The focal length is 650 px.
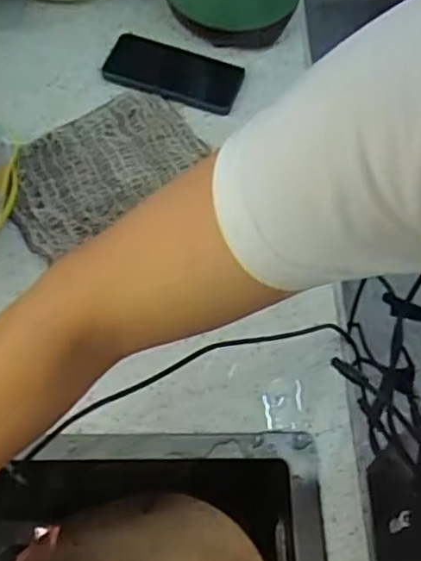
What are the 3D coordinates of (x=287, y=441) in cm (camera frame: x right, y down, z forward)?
(7.2, 15.1, 59.8)

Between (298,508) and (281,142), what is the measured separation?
0.404 m

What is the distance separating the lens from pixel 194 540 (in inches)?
23.75

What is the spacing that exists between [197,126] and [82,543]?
498 mm

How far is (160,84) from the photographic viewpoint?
32.93 inches

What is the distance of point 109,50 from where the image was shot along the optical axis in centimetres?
86.3

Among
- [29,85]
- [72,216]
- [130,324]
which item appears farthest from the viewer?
[29,85]

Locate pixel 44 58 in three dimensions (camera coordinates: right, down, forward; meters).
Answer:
(-0.202, -0.268, 0.828)

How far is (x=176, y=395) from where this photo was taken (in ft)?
2.047

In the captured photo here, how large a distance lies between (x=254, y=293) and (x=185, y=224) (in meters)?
0.050

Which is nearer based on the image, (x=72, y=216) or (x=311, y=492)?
(x=311, y=492)

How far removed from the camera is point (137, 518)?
655 mm

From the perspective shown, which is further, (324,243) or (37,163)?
(37,163)

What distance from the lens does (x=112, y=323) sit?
350mm

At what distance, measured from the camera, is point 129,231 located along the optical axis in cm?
33.5

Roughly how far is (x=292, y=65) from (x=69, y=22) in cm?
29.7

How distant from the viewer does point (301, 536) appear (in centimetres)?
56.0

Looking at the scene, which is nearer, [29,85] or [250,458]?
[250,458]

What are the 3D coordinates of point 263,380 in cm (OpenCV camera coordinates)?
(5.2, 10.0, 63.8)

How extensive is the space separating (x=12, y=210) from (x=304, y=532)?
0.449 meters

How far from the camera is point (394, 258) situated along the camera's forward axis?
0.278 m

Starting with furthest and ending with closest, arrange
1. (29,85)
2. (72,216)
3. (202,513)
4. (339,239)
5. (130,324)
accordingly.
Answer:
(29,85) → (72,216) → (202,513) → (130,324) → (339,239)
